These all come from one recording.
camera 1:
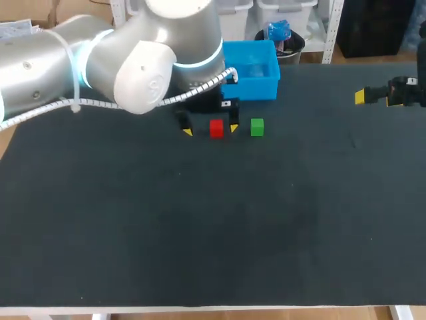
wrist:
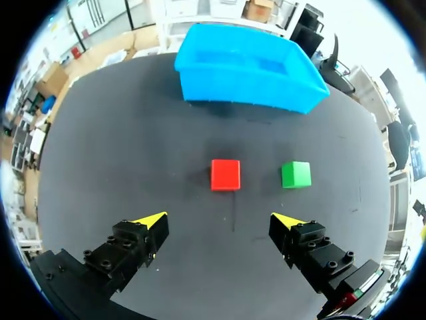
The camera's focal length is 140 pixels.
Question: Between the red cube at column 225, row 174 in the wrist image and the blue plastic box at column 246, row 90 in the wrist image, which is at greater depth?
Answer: The blue plastic box.

